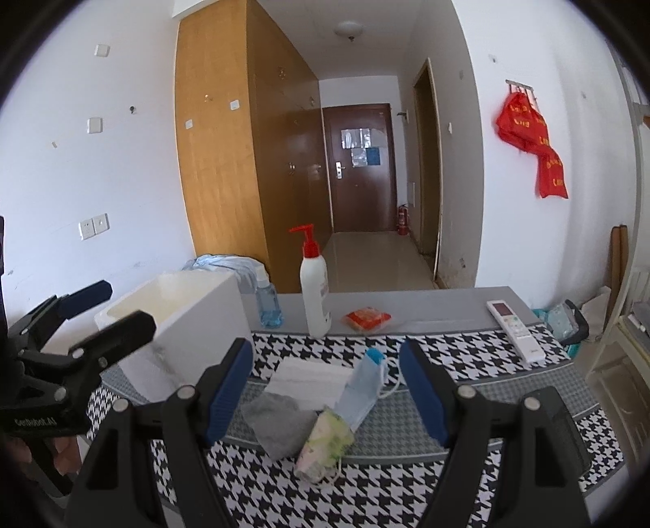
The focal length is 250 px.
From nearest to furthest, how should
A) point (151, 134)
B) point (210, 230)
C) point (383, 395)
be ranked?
point (383, 395) < point (151, 134) < point (210, 230)

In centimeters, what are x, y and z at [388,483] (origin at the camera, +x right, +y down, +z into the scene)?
(6.7, 21.9, 19.0)

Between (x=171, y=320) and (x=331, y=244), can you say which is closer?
(x=171, y=320)

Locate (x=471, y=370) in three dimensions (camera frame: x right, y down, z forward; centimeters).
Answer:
(22.6, 14.5, 31.8)

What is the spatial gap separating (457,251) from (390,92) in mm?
2921

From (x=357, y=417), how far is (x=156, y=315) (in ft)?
1.18

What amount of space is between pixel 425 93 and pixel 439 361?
277.7cm

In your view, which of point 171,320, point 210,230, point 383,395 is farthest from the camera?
point 210,230

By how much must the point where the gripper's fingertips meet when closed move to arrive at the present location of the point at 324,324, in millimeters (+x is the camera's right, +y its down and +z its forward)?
(-3, 49, 310)

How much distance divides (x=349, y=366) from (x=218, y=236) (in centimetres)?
145.7

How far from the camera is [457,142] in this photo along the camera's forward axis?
1.30 m

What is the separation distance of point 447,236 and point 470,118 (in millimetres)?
983

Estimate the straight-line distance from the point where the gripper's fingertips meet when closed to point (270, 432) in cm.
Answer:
18.3

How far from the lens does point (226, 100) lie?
1150mm

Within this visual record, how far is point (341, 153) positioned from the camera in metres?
3.46

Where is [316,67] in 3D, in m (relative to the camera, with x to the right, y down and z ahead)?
(-0.119, -2.814, 2.466)

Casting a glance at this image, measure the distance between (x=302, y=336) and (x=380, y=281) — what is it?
6.328ft

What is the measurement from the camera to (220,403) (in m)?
0.07

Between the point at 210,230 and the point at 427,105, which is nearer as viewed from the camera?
the point at 210,230

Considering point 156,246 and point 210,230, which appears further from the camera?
point 210,230

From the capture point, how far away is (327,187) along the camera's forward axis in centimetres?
360.7

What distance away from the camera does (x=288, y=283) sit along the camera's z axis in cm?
190.6

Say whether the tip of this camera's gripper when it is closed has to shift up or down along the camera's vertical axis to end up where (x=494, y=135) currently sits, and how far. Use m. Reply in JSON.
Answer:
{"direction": "up", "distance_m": 0.769}

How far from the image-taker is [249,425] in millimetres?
250

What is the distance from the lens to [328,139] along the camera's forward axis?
3389 mm

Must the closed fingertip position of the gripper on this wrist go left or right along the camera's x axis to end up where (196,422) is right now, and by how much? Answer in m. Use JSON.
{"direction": "left", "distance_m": 0.043}

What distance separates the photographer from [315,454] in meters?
0.21
